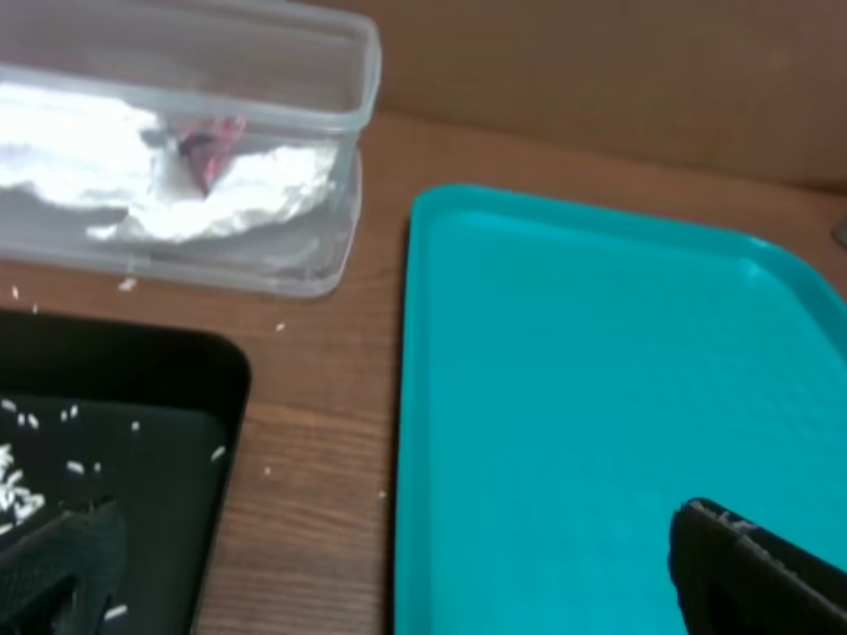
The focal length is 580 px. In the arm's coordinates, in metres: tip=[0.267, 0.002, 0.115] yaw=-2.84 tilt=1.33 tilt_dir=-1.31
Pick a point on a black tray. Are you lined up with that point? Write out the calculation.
Black tray: pixel (161, 378)
Where the gripper would land if it went straight down: below the picture
Offset right in the picture ≈ -0.083 m
Offset up in the picture ≈ 0.116 m
Picture right, in the arm's axes = (cos(yaw), sin(yaw)) = (cos(-2.84), sin(-2.84)) = (-0.955, -0.297)
Picture up, in the arm's axes = (-sin(yaw), cos(yaw)) = (0.297, -0.955)
Move = offset right × picture right + offset up × picture up = -0.083 × (-0.955, -0.297) + 0.116 × (0.297, -0.955) = (0.114, -0.086) m
New position = tip + move = (0.267, 0.002) + (0.114, -0.086) = (0.381, -0.084) m
Length of the move = √(0.114² + (-0.086)²) = 0.143 m
Lined up (within 0.02 m)? 0.143 ≥ 0.02, so no
